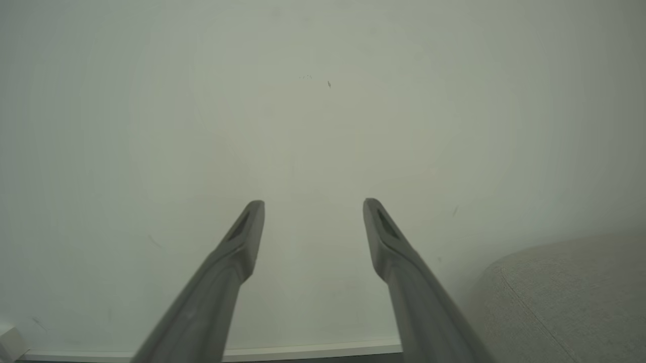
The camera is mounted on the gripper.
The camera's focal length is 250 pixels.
the pale wall at (323, 101) camera depth	376 mm
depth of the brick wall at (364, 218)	not visible
depth at pixel (602, 221)	380 mm
